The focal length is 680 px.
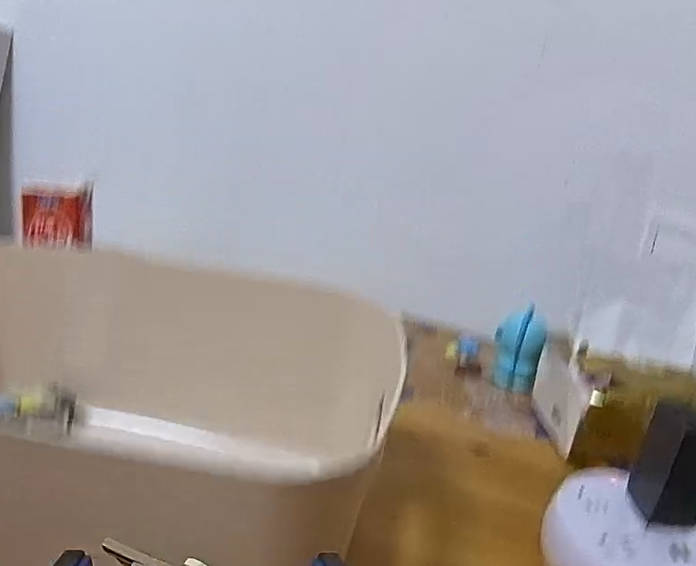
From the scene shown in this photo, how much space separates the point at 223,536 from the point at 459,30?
568mm

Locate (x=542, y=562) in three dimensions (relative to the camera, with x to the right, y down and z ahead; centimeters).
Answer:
(12.2, 15.8, 36.8)

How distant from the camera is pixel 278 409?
41.2cm

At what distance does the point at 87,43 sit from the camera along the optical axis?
768mm

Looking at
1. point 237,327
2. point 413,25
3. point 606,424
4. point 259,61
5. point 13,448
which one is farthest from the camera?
point 259,61

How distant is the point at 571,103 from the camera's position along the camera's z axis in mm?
625

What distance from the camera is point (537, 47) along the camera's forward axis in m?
0.623

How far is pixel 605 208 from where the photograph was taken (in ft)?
2.096

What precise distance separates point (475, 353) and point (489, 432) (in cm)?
11.4

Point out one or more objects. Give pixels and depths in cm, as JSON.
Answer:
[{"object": "round white power strip", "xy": [629, 547], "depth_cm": 34.5}, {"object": "plain white wall", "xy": [301, 1], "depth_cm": 68.2}, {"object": "black adapter", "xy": [679, 465], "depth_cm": 35.0}]

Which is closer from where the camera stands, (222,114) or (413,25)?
(413,25)

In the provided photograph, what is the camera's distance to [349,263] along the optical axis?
0.737m

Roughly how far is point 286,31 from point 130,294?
407 mm

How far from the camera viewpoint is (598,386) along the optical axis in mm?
482

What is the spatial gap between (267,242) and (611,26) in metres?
0.441

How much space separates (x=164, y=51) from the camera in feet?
2.435

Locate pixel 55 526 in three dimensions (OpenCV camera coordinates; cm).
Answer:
(-10.5, 8.7, 21.9)

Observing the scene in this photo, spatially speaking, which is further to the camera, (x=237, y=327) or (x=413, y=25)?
(x=413, y=25)
